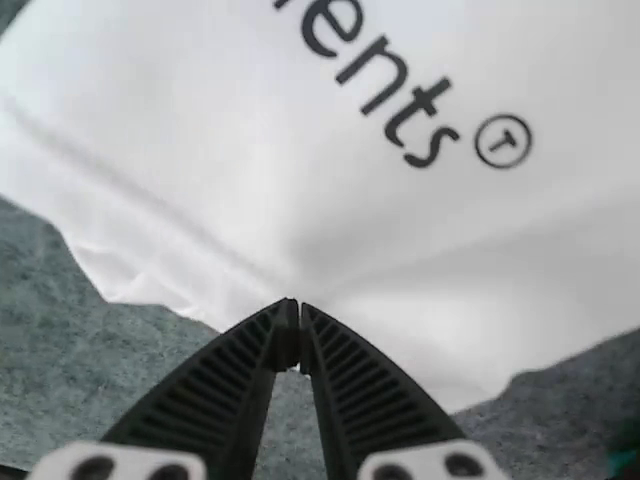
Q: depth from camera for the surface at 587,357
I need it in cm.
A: 16.8 cm.
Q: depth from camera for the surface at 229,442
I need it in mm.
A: 82 mm.
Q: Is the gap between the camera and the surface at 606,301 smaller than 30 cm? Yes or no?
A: Yes.
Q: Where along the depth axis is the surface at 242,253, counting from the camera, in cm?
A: 14.7 cm.
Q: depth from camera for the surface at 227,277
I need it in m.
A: 0.153 m.
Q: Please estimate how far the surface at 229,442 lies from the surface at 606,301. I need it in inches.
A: 5.2 in.
